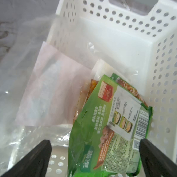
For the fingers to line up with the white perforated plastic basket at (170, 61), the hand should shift 5 inches to the right.
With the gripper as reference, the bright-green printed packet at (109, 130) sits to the right.
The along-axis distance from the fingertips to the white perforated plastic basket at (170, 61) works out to 5 inches.
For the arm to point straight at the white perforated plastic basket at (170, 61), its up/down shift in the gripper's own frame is 2 inches up.
